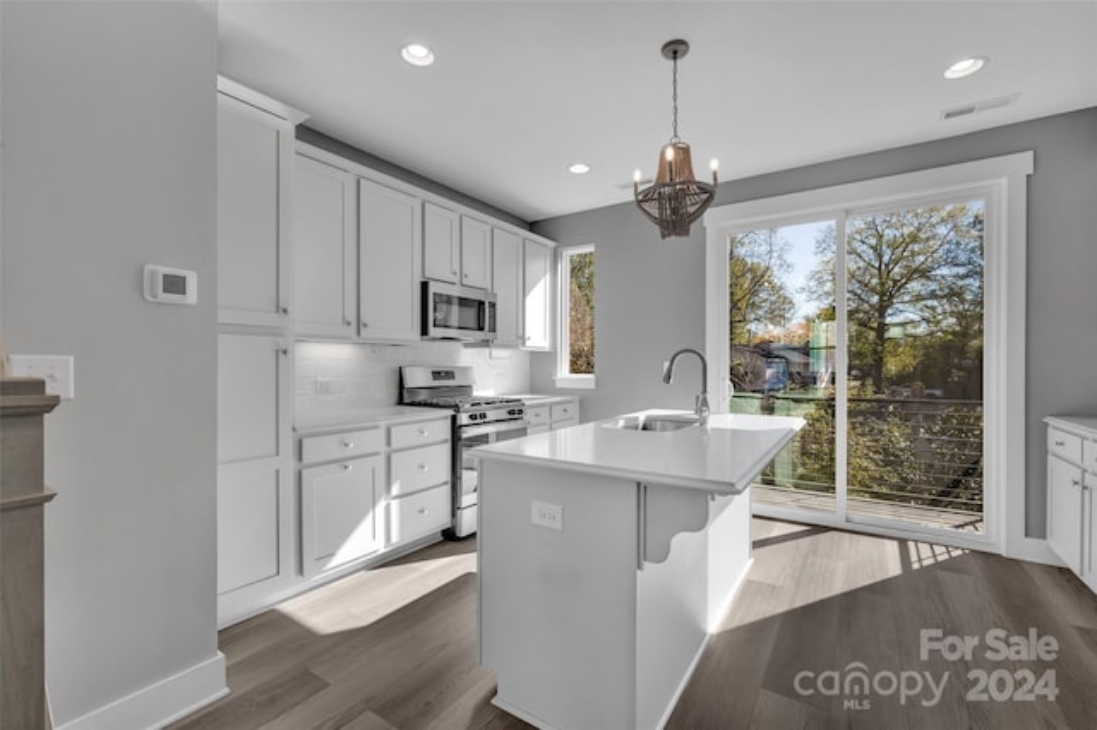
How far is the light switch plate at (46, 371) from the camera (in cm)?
145.0
